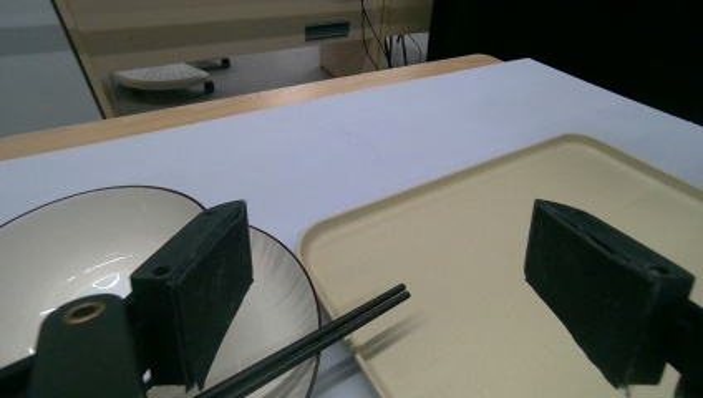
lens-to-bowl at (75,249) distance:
19.8 centimetres
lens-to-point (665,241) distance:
30.3 centimetres
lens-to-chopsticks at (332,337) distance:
18.4 centimetres
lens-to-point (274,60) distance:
214.1 centimetres
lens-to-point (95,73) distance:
117.5 centimetres
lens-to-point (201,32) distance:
127.7 centimetres
